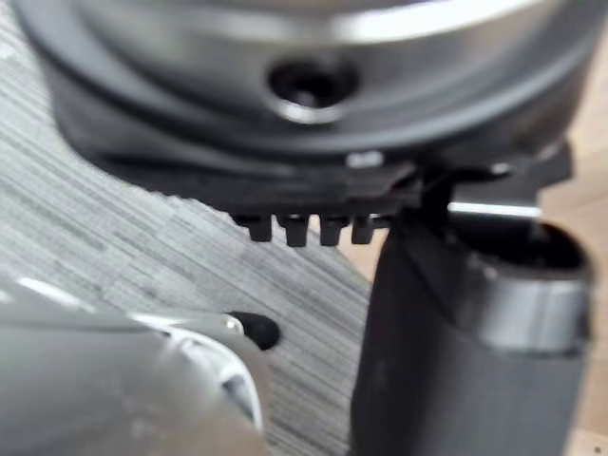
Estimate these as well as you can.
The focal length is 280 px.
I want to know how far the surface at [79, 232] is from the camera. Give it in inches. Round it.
19 inches.
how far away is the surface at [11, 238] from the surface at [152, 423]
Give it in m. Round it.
0.52 meters.
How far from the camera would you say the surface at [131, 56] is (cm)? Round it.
4 centimeters.
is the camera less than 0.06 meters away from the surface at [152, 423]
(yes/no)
No.
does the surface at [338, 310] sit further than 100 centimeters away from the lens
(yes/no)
No.
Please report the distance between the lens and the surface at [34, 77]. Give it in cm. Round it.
48 centimeters.
